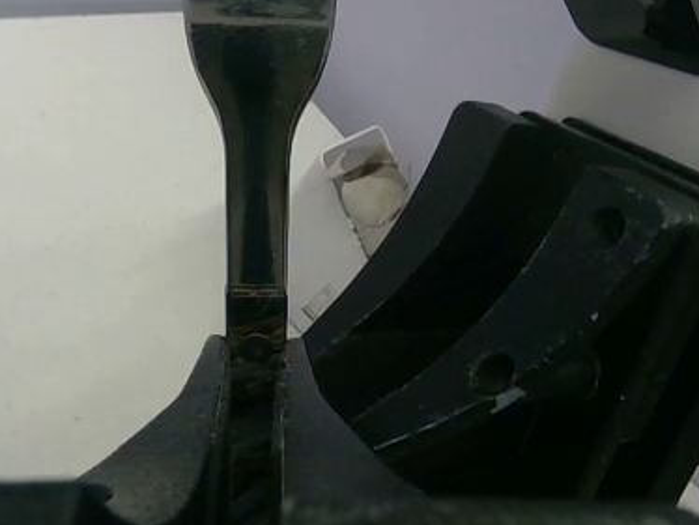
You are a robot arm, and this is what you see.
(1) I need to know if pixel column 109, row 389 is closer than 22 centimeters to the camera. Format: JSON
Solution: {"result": false}
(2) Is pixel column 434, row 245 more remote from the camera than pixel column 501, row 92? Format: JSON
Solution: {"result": false}
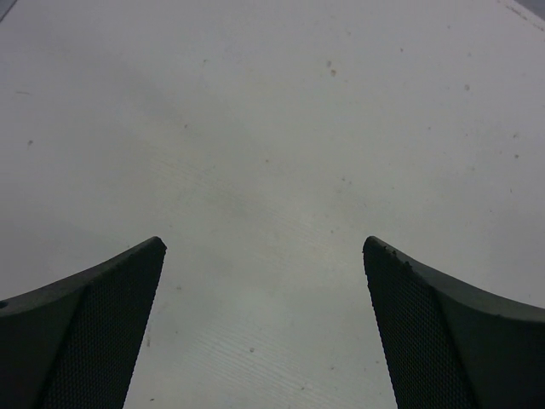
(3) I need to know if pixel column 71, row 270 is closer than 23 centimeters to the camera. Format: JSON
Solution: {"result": false}
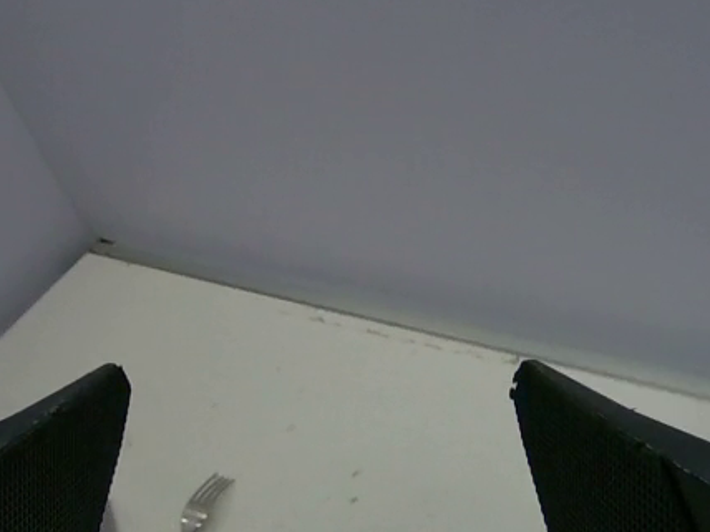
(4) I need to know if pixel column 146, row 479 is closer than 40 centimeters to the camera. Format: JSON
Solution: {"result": false}
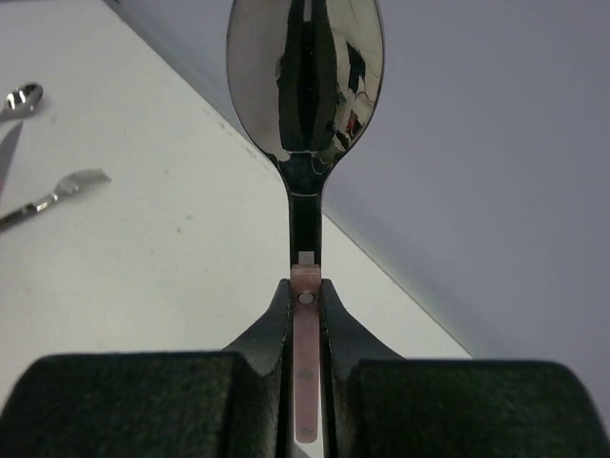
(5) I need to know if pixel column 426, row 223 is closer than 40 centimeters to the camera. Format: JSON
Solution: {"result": false}
